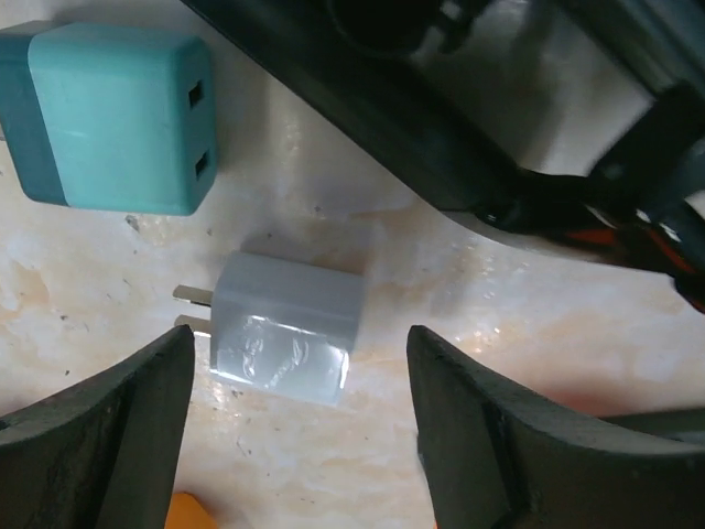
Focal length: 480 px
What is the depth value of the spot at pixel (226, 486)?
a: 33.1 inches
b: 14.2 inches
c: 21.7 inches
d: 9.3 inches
d
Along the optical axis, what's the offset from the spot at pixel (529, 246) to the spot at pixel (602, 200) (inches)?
-1.2 inches.
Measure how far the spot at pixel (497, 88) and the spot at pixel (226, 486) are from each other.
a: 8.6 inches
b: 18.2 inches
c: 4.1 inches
a
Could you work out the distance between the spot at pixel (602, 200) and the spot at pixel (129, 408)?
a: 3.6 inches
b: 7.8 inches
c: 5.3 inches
a
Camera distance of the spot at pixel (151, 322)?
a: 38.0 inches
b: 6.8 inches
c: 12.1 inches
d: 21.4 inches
b
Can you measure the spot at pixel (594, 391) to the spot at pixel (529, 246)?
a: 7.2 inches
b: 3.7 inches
b
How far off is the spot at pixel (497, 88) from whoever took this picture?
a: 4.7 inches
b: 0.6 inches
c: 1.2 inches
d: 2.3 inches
a
